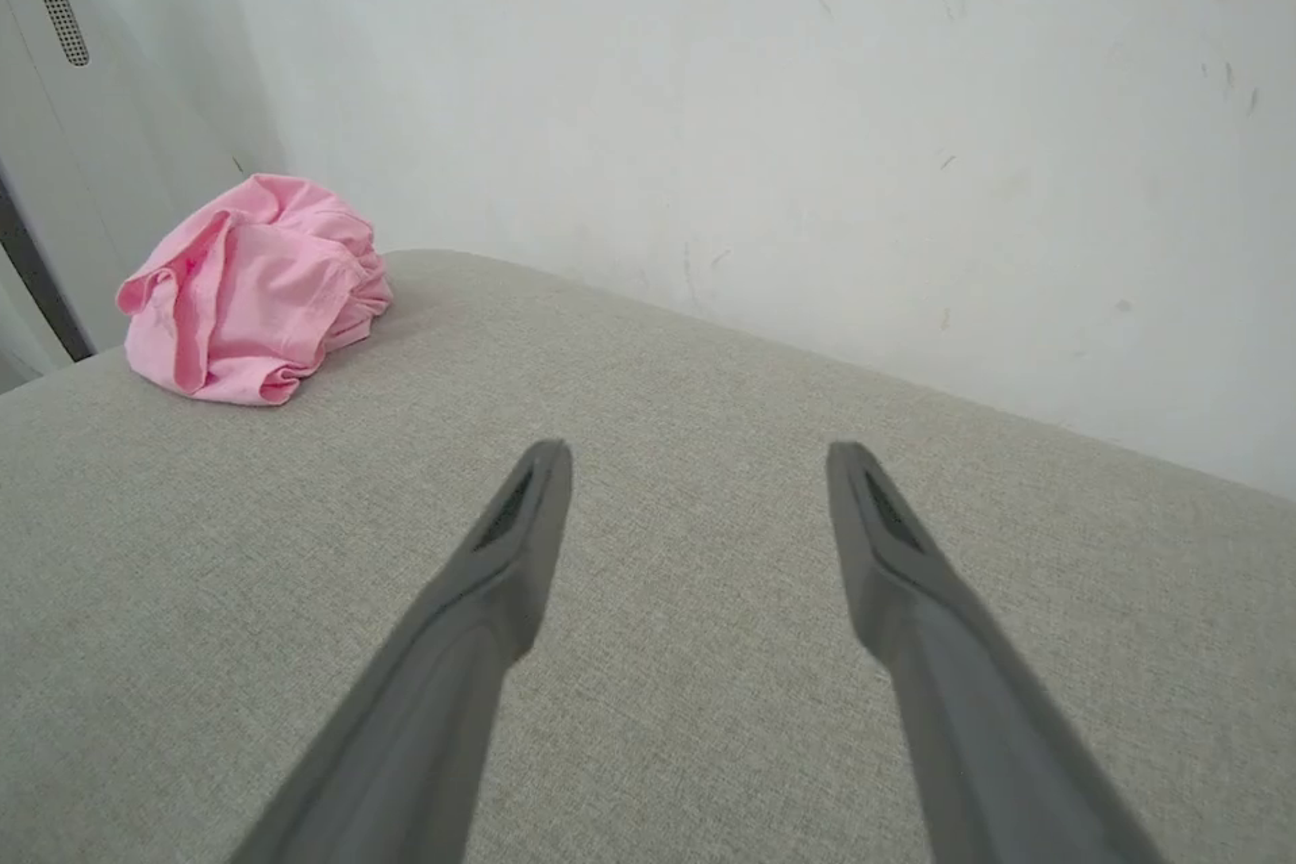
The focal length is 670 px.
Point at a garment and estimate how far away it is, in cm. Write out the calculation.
Pixel: (247, 291)
Endpoints: (148, 379), (357, 214)
Apparent size = √((357 - 148)² + (379 - 214)²) = 266 px
Physical size ≈ 16.2 cm
Depth = focal length × physical size / apparent size = 670 × 16.2 / 266 = 40.8 cm
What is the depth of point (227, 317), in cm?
39.5
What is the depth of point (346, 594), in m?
0.27
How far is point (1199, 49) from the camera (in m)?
0.40
